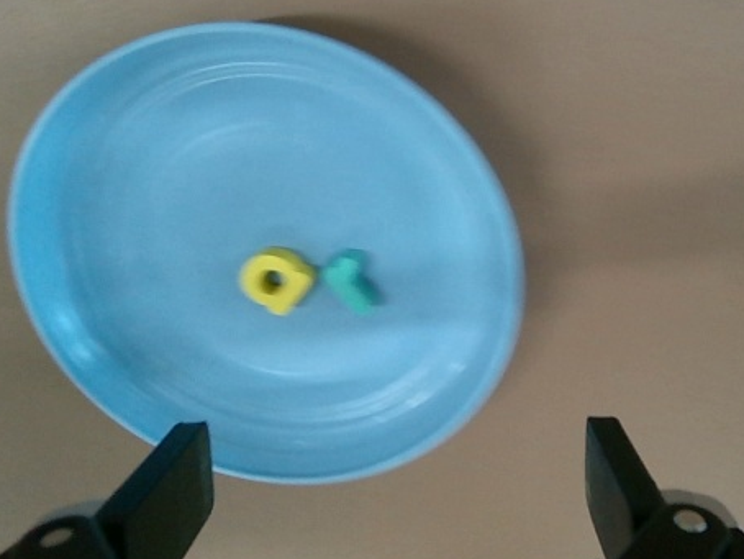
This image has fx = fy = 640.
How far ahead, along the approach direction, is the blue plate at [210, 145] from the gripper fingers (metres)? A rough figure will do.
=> That'd be 0.09 metres.
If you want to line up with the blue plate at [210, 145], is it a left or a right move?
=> I'd say left.
